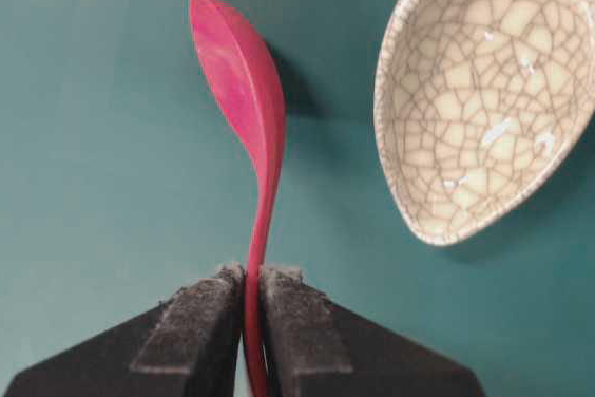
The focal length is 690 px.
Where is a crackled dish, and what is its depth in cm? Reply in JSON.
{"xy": [486, 107], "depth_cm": 21.1}
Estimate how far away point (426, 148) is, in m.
0.213
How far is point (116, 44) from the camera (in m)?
0.226
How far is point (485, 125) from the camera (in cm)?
21.2
